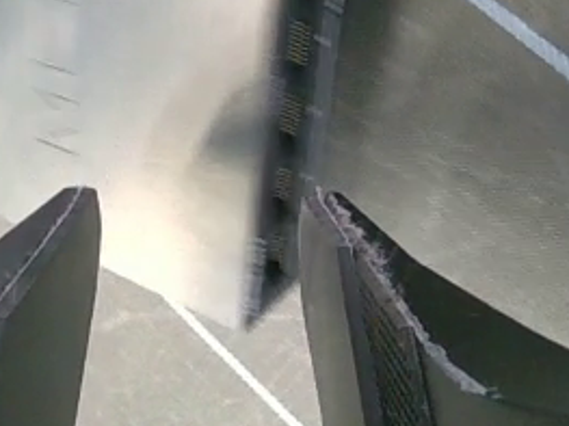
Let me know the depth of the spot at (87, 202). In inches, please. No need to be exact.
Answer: It's about 5 in away.
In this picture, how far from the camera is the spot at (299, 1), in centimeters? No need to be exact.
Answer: I'd say 15 cm.
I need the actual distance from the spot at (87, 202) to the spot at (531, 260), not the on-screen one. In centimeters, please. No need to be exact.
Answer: Estimated: 8 cm.
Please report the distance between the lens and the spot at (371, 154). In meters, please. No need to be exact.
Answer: About 0.17 m.
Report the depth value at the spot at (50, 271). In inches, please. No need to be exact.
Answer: Close to 4 in.
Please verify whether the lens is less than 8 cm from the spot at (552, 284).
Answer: no
